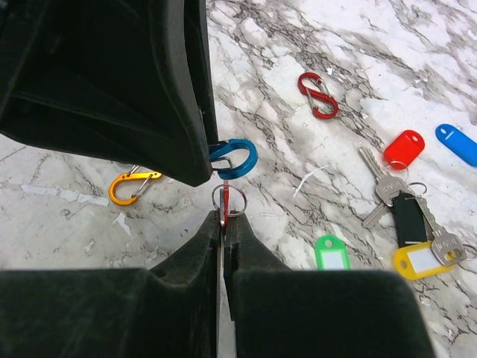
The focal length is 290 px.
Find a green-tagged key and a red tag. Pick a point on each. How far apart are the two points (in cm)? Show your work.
Green-tagged key: at (330, 249), depth ~ 20.5 cm
Red tag: at (408, 145), depth ~ 24.3 cm
Offset across the image ~ 10.9 cm
Depth offset = 24.3 - 20.5 = 3.8 cm
Total distance = sqrt(offset across the image**2 + depth offset**2) = sqrt(10.9**2 + 3.8**2) = 11.5 cm
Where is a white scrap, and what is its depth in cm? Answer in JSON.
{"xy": [326, 165], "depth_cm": 23.3}
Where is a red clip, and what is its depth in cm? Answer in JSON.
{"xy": [325, 97], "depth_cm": 25.3}
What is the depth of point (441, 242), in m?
0.208
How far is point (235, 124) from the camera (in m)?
0.241
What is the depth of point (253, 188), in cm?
22.0
